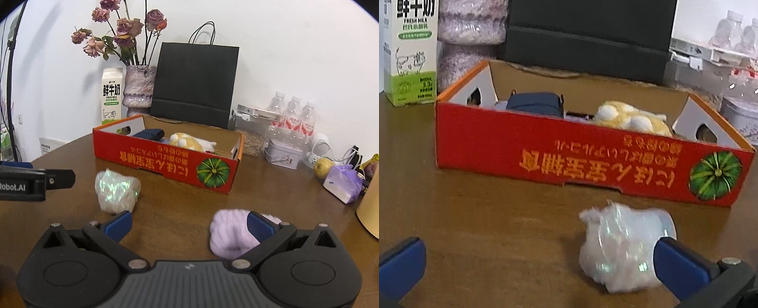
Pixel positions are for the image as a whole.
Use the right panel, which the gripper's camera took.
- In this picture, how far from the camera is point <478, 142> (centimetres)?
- 33.2 cm
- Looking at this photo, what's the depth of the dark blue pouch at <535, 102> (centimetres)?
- 42.7 cm
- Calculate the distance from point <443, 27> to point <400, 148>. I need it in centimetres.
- 22.0 cm
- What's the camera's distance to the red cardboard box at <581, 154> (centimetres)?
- 33.7 cm
